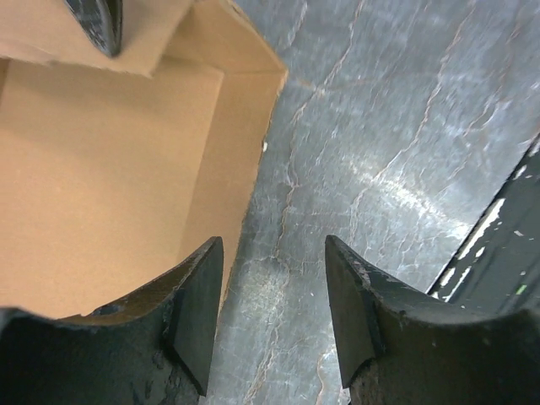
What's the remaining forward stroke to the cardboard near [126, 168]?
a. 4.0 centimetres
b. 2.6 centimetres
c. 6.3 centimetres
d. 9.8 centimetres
d
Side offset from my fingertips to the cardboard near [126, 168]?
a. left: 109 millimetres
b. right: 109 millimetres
a
